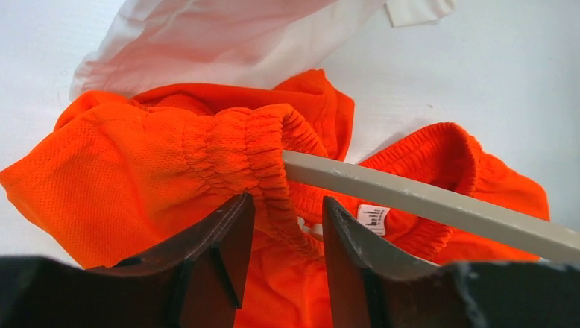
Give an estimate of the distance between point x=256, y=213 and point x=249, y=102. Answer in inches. 4.5 inches
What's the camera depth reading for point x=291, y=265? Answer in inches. 9.3 inches
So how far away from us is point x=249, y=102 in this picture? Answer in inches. 9.8 inches
